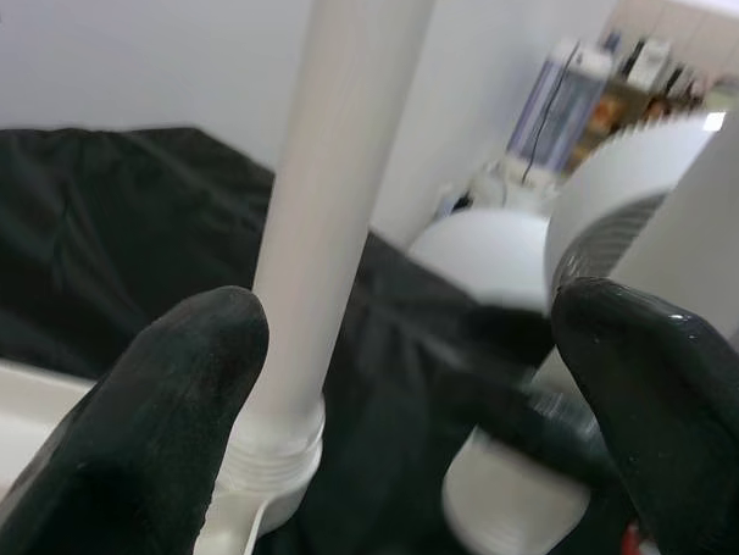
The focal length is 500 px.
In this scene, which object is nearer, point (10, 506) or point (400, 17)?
point (10, 506)

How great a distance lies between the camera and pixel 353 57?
0.142 m

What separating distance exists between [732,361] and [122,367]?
0.081 m

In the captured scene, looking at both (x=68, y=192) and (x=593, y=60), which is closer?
(x=68, y=192)

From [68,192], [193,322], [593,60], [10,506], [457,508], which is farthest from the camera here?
[593,60]

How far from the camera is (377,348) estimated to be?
14.33 inches

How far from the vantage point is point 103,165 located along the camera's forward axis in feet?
1.483

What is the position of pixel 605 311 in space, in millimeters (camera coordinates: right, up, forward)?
(41, -6, 86)

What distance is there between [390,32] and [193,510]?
12.7 centimetres

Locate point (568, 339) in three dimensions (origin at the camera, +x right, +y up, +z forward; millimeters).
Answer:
(39, -12, 95)

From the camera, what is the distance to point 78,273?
1.058 ft

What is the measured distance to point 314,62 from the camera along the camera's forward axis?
14.9 cm

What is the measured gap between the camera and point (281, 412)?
0.677ft

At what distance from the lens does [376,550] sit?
9.47 inches

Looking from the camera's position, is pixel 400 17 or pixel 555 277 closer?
pixel 400 17

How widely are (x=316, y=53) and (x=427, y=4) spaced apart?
35 millimetres

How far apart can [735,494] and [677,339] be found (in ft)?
0.067

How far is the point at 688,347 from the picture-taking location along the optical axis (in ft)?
0.222

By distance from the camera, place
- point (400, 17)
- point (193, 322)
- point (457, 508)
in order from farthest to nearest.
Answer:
point (457, 508), point (400, 17), point (193, 322)

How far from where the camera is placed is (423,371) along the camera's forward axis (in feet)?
1.168

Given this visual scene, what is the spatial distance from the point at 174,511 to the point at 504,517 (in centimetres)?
17.3

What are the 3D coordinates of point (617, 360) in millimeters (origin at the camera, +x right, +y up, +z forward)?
(41, -14, 81)

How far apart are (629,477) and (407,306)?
34.3 cm
